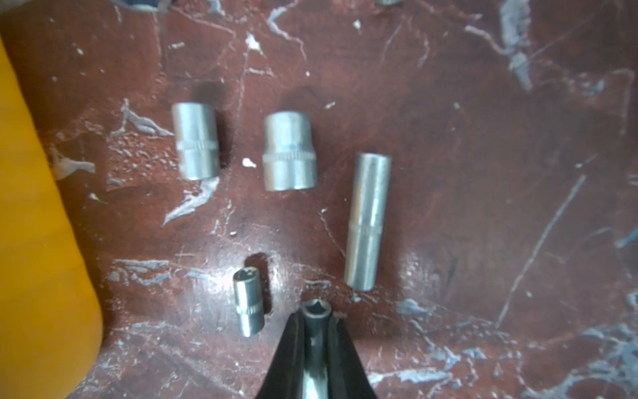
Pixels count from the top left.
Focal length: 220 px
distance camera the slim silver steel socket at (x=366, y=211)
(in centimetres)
About 7.8 cm.
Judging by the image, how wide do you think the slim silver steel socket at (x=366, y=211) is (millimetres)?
About 12 mm.
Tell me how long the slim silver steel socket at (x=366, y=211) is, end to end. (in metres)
About 0.046 m.
